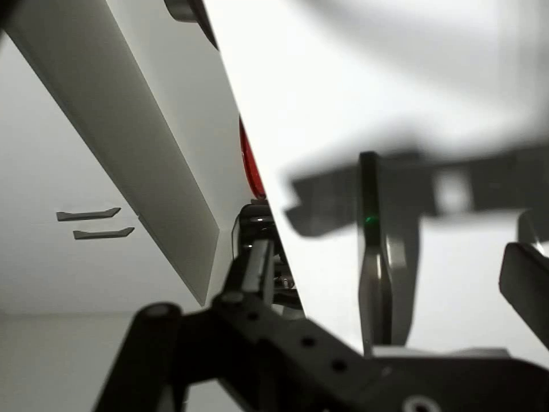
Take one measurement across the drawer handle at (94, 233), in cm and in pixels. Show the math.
Actual size ≈ 15.5 cm
Endpoints: (74, 235), (132, 231)
Apparent size = √((132 - 74)² + (235 - 231)²) = 58 px
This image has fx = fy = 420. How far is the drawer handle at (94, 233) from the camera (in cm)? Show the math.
Depth = focal length · actual size / apparent size = 420 · 15.5 / 58 = 112.2 cm
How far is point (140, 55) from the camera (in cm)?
99.4
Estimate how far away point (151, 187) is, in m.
1.098
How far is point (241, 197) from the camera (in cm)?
141.6
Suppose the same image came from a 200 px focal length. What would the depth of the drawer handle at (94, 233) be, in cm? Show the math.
Depth = focal length · actual size / apparent size = 200 · 15.5 / 58 = 53.4 cm
